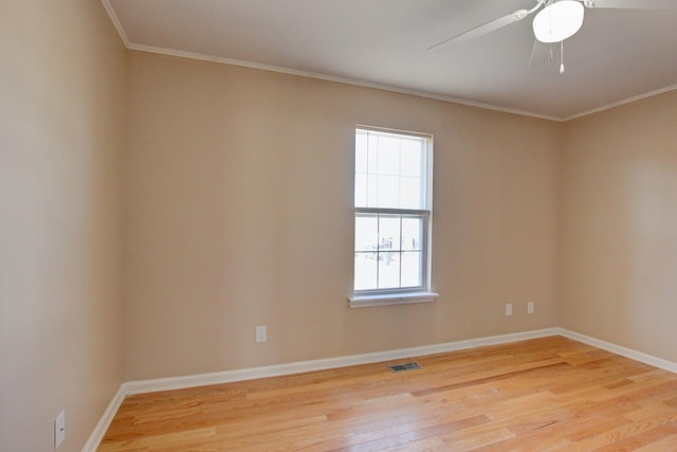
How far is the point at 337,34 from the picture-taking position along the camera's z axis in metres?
2.21

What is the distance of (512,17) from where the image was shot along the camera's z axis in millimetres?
1541

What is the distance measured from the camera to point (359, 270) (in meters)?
3.06

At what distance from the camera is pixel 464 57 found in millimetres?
2508

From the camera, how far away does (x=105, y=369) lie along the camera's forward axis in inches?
80.3

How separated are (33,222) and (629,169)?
448 cm

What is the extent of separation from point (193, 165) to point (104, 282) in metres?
0.99

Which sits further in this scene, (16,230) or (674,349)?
(674,349)

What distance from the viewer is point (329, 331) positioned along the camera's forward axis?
291cm

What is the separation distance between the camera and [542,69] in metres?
2.68

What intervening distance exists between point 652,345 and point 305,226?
3.35m

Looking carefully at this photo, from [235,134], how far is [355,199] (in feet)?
3.72

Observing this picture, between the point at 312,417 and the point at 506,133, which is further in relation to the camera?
the point at 506,133

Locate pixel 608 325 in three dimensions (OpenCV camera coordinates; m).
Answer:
(2.75, 1.01, 3.45)

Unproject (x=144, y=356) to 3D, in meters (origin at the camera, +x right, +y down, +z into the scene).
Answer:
(-1.40, 0.94, 2.44)

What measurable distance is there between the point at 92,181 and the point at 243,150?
3.50 feet

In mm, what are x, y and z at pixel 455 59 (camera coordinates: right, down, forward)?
(877, -1246, 2545)

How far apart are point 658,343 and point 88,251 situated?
14.7 feet

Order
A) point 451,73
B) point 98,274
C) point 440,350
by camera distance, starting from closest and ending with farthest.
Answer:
1. point 98,274
2. point 451,73
3. point 440,350

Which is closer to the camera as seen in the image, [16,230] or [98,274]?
[16,230]

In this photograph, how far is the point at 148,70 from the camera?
242 cm

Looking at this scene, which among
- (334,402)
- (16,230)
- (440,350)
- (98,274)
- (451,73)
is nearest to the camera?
(16,230)

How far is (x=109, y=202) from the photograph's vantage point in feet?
6.87
